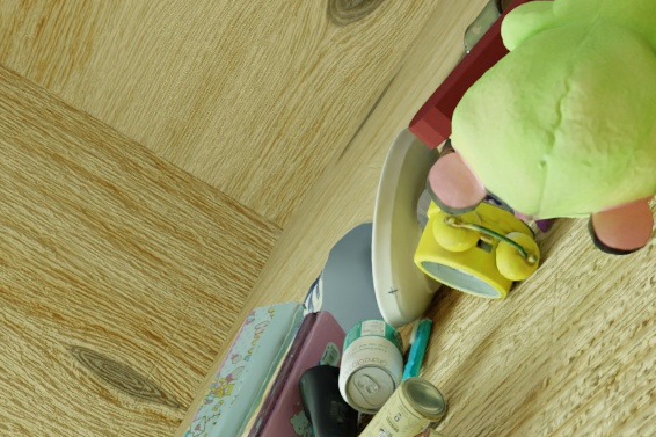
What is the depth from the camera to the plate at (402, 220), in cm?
96.1
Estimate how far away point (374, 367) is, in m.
0.910
